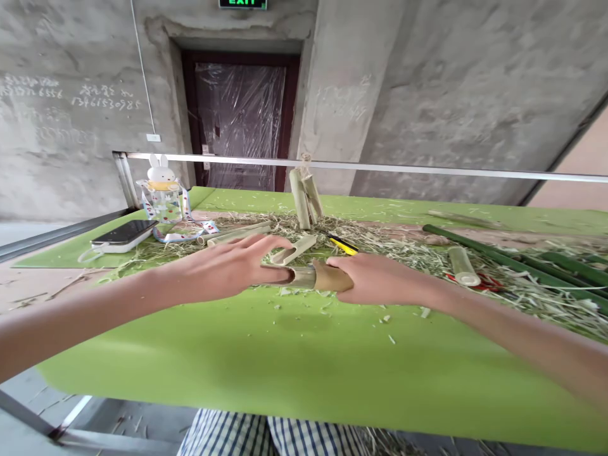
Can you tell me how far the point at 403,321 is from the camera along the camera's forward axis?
0.320 m

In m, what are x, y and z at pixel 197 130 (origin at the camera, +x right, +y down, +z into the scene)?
(-1.030, -1.260, 1.789)

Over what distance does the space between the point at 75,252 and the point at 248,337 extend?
1.491 feet

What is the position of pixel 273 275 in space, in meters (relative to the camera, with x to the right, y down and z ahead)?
(-0.034, 0.067, 0.213)

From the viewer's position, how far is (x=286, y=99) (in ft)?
5.803

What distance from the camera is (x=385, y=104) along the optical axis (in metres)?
2.055

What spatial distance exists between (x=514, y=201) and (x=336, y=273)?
4.458 meters

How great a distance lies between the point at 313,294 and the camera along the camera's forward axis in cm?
34.8

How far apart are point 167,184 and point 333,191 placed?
152.9 centimetres

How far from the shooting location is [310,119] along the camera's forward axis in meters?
1.596

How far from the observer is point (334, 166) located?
0.701 metres

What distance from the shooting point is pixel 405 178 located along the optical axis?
264.8cm

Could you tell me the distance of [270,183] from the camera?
2.179 metres

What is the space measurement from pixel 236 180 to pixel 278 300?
6.977 feet

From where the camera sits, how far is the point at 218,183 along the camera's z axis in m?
2.145

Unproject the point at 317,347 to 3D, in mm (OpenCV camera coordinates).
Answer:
(14, 194, 254)
